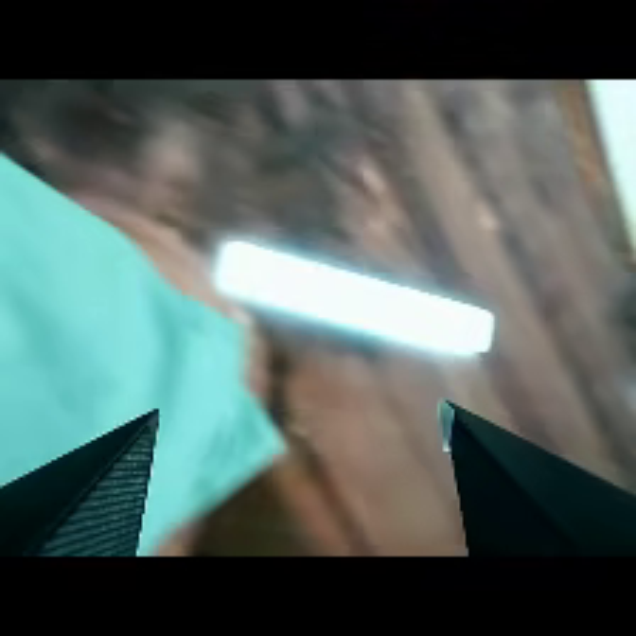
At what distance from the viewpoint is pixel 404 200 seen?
0.457m

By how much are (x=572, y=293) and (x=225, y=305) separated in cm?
26.5

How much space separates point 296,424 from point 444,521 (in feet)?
0.417

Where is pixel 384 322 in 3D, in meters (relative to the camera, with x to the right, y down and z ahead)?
(0.058, -0.004, 0.447)

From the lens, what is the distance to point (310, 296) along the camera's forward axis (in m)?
0.428

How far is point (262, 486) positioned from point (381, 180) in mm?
212

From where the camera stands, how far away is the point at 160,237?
0.393 meters

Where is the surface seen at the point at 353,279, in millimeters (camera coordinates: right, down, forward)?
(37, -32, 440)

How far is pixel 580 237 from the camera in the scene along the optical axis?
51.0cm

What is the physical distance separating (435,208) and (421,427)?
14.9 cm

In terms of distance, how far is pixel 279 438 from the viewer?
41.6cm

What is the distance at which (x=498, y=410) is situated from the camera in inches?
18.75

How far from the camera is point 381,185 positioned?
451mm

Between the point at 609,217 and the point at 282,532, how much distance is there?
340 mm

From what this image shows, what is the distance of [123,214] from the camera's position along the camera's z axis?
386 millimetres

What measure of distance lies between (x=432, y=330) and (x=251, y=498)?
0.164 meters

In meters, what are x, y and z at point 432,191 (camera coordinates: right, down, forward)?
(0.093, -0.094, 0.465)

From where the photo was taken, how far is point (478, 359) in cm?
47.2
